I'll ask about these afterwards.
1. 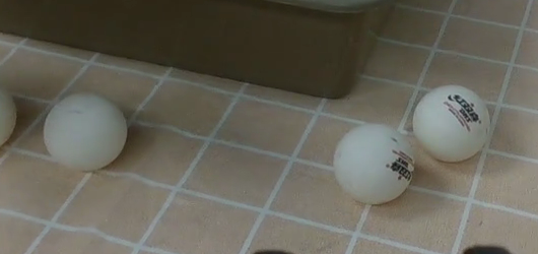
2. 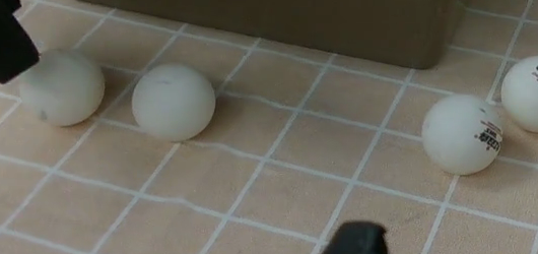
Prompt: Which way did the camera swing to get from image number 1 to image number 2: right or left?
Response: left

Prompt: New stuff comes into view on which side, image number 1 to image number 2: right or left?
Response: left

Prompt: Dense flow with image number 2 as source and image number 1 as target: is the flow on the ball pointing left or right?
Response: left

